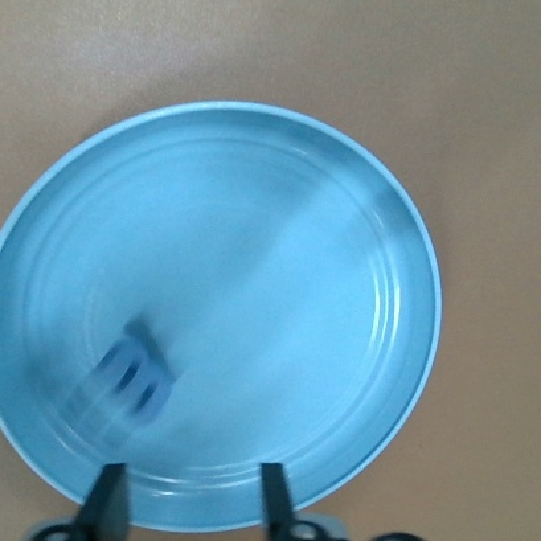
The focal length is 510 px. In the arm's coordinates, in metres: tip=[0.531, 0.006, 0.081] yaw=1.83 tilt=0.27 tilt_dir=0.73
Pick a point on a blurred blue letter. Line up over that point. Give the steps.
Blurred blue letter: pixel (126, 385)
Going straight down, the gripper lands at: (180, 366)
Offset right in the image ≈ -0.025 m
Offset up in the image ≈ -0.005 m
Image right, in the arm's axes = (cos(yaw), sin(yaw)) = (cos(1.83), sin(1.83)) = (-0.256, 0.967)
Image up, in the arm's axes = (-sin(yaw), cos(yaw)) = (-0.967, -0.256)
Move = offset right × image right + offset up × image up = -0.025 × (-0.256, 0.967) + (-0.005) × (-0.967, -0.256) = (0.011, -0.023) m
New position = tip + move = (0.531, 0.006) + (0.011, -0.023) = (0.542, -0.017) m
Length of the move = √(0.011² + (-0.023)²) = 0.025 m
Already lined up (within 0.02 m)? 0.025 ≥ 0.02, so no
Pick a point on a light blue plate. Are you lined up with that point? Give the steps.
Light blue plate: pixel (265, 246)
Going straight down, the gripper lands at: (180, 366)
Offset right in the image ≈ 0.040 m
Offset up in the image ≈ 0.057 m
Image right, in the arm's axes = (cos(yaw), sin(yaw)) = (cos(1.83), sin(1.83)) = (-0.256, 0.967)
Image up, in the arm's axes = (-sin(yaw), cos(yaw)) = (-0.967, -0.256)
Move = offset right × image right + offset up × image up = 0.040 × (-0.256, 0.967) + 0.057 × (-0.967, -0.256) = (-0.065, 0.024) m
New position = tip + move = (0.531, 0.006) + (-0.065, 0.024) = (0.466, 0.030) m
Length of the move = √((-0.065)² + 0.024²) = 0.069 m
Lined up (within 0.02 m)? 0.069 ≥ 0.02, so no
